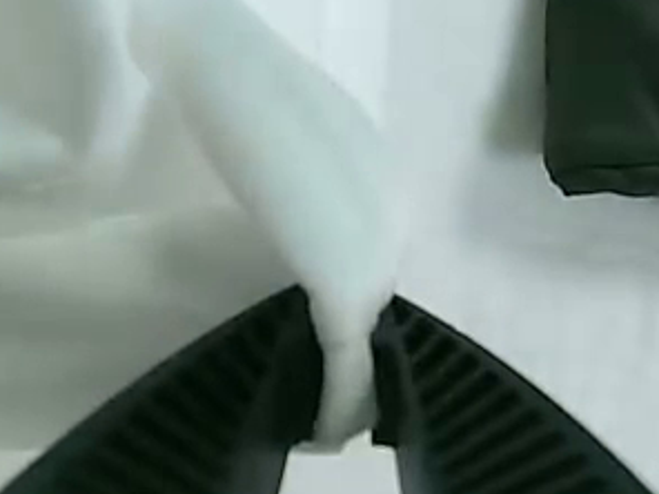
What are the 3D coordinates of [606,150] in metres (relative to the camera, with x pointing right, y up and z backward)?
(0.057, 0.020, -0.204)

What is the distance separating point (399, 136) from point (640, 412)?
0.277 feet

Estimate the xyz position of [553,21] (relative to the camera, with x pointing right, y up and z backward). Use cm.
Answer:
(5.2, 5.2, -22.6)

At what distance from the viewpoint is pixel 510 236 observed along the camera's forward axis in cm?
23.0

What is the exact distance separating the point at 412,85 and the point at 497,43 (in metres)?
0.023

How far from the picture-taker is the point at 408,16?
23.0 centimetres

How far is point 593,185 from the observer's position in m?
0.205

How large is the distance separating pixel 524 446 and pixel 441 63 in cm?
14.3

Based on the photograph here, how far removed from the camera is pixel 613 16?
0.699ft

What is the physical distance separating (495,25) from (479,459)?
0.499 feet

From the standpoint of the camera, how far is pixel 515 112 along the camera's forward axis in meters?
0.232

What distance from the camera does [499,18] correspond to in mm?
233

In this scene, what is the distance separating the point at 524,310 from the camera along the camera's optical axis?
0.752 ft

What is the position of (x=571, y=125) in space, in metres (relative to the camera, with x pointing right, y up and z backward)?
(0.052, 0.026, -0.211)

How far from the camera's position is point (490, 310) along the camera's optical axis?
22.8cm

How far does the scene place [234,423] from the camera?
0.109m
